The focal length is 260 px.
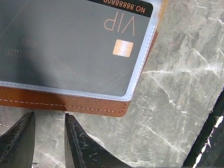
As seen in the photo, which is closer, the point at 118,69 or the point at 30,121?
the point at 30,121

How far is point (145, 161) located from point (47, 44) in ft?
0.412

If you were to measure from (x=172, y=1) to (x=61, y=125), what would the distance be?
0.327 feet

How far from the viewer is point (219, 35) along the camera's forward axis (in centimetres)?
18.3

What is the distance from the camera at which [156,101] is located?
0.600 ft

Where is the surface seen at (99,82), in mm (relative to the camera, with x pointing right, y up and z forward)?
(-8, 1, 145)

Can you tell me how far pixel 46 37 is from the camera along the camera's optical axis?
122 mm

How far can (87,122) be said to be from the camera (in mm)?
166

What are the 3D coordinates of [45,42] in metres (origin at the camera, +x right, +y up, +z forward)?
(-0.033, 0.021, 0.123)

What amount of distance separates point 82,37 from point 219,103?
0.426 feet

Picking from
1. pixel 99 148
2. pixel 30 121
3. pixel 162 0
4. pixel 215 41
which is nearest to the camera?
pixel 99 148

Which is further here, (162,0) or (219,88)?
(219,88)

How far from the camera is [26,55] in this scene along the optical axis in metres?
0.121

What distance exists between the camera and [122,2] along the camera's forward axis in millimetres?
134

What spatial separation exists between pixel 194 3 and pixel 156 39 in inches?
1.21

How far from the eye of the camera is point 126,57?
146mm

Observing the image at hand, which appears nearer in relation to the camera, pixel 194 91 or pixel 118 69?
pixel 118 69

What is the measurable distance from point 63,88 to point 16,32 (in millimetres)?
39

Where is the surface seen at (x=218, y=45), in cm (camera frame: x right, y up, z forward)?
(6.9, 2.5, 18.6)

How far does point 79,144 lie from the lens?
95 millimetres

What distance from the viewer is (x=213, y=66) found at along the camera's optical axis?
0.629ft

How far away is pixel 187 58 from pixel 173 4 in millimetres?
38

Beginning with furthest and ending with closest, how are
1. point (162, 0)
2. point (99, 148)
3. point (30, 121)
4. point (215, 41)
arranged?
point (215, 41)
point (162, 0)
point (30, 121)
point (99, 148)
